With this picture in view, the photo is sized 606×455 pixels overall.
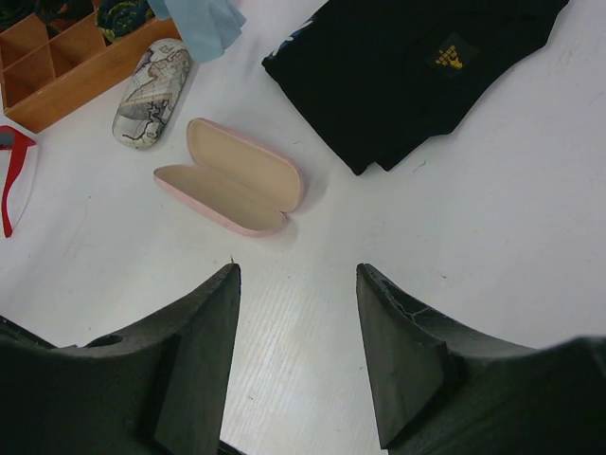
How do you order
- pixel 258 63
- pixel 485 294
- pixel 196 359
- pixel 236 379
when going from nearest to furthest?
pixel 196 359
pixel 485 294
pixel 236 379
pixel 258 63

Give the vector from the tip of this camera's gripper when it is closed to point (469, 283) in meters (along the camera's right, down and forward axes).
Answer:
(0.146, 0.031, 0.169)

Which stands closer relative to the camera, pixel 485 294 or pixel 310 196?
pixel 485 294

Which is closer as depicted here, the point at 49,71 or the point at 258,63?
the point at 258,63

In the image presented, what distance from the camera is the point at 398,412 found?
8.7 centimetres

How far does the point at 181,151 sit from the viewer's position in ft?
1.495

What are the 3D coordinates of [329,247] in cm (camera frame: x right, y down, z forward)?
(2.6, 1.9, 36.4)

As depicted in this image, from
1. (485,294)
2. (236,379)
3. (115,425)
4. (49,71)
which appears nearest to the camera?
(115,425)

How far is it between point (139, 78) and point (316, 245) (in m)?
0.315

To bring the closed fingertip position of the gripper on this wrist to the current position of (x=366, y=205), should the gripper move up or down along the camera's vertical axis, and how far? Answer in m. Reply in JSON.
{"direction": "up", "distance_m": 0.040}

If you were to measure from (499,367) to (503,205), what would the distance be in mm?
329

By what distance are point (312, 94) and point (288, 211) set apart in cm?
13.5

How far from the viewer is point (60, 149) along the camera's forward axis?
20.47 inches

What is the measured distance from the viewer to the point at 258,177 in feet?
1.295

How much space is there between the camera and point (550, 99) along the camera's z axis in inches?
13.74

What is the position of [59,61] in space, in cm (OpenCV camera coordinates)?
(-35.7, -24.6, 53.6)

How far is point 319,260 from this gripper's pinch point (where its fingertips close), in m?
0.214

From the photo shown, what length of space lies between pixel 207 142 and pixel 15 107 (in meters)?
0.306

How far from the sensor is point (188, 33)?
1.157 ft

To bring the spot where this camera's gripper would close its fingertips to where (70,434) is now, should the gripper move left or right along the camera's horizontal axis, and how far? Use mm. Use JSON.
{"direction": "left", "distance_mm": 27}

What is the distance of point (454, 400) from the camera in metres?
0.058

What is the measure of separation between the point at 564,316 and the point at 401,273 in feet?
0.428

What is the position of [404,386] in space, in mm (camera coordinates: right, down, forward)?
(23, 35, 82)

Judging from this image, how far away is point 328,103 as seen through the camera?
39.6cm

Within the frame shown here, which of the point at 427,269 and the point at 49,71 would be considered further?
the point at 49,71

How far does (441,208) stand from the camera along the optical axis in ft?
1.133

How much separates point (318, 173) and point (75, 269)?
0.316 metres
